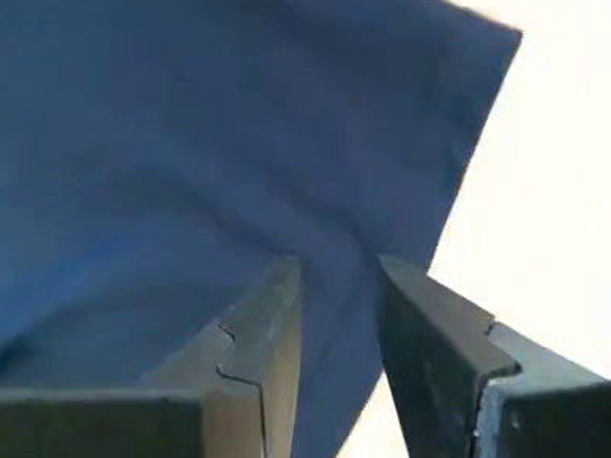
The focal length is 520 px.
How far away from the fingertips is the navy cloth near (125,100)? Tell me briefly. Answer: 0.104 meters, roughly.
